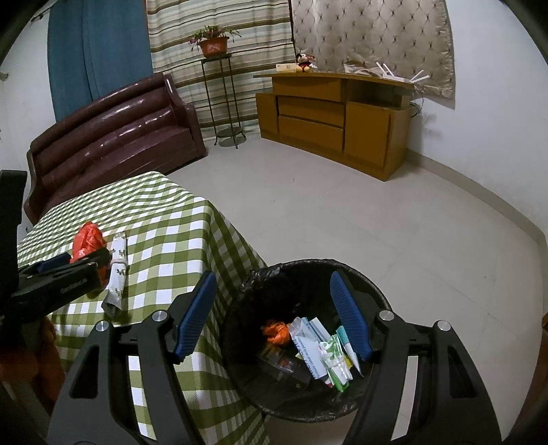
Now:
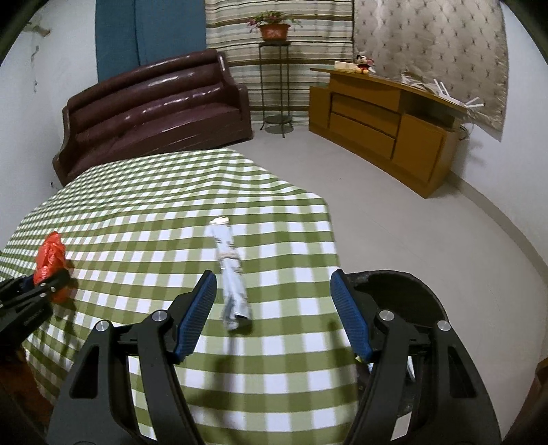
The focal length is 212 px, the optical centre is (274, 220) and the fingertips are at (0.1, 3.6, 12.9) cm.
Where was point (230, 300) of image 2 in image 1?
[108, 293]
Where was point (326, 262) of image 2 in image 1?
[188, 256]
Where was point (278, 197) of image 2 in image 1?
[171, 206]
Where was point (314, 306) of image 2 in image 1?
[169, 296]
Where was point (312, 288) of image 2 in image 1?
[170, 281]
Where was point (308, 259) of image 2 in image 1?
[173, 256]
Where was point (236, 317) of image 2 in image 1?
[107, 304]
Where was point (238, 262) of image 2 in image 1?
[124, 265]
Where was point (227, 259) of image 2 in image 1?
[114, 264]
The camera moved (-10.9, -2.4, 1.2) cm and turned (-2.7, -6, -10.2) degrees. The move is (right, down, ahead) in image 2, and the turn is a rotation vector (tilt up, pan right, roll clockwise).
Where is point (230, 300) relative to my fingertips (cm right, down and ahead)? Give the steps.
In image 1: (108, 293)
Lens distortion: too large to triangulate
Estimated depth ≈ 14.2 cm
Right of the camera ≈ -3.2 cm
Down from the camera ≈ 5.7 cm
From the fingertips = (right, down, depth) - fingertips = (-3.2, 5.7, 14.2) - (0.1, 3.6, 12.9) = (-3.3, 2.1, 1.3) cm
Would closing now pinch that exact spot? no
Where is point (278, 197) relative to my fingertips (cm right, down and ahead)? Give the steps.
In image 1: (171, 206)
Lens distortion: too large to triangulate
Estimated depth ≈ 25.9 cm
Right of the camera = (x - centre x) × depth / focal length = (278 - 274) × 25.9 / 212 = 0.5 cm
Down from the camera = (y - centre y) × depth / focal length = (197 - 220) × 25.9 / 212 = -2.8 cm
From the fingertips = (right, down, depth) - fingertips = (0.5, -2.8, 25.9) - (0.1, 3.6, 12.9) = (0.4, -6.4, 13.0) cm
Would closing now pinch that exact spot? no
